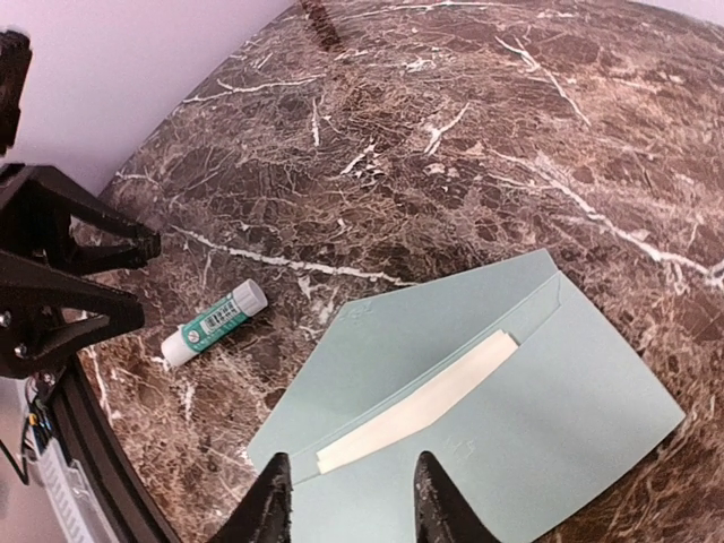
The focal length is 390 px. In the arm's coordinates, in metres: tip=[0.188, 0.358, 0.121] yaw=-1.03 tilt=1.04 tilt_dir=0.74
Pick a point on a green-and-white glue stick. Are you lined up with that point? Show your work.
Green-and-white glue stick: at (244, 300)
Going straight down, the gripper lands at: (424, 477)
Gap right in the image ≈ -0.112 m
Gap up in the image ≈ 0.117 m
Image right, in the arm's axes = (cos(yaw), sin(yaw)) = (cos(-1.03), sin(-1.03)) = (0.515, -0.857)
Image up, in the arm's axes = (-sin(yaw), cos(yaw)) = (0.857, 0.515)
Move = gap right × image right + gap up × image up = -0.112 × (0.515, -0.857) + 0.117 × (0.857, 0.515) = (0.043, 0.156) m
Target = tip + move = (0.188, 0.358) + (0.043, 0.156) = (0.231, 0.514) m
Distance to move = √(0.043² + 0.156²) = 0.162 m
Lined up (within 0.02 m)? 0.162 ≥ 0.02, so no
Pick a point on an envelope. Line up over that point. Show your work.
Envelope: at (571, 410)
Going straight down, the gripper lands at: (424, 477)
Gap right in the image ≈ 0.079 m
Gap up in the image ≈ 0.023 m
Image right, in the arm's axes = (cos(yaw), sin(yaw)) = (cos(-1.03), sin(-1.03)) = (0.515, -0.857)
Image up, in the arm's axes = (-sin(yaw), cos(yaw)) = (0.857, 0.515)
Move = gap right × image right + gap up × image up = 0.079 × (0.515, -0.857) + 0.023 × (0.857, 0.515) = (0.060, -0.056) m
Target = tip + move = (0.188, 0.358) + (0.060, -0.056) = (0.248, 0.302) m
Distance to move = √(0.060² + (-0.056)²) = 0.082 m
Lined up before moving (within 0.02 m)? 0.082 ≥ 0.02, so no
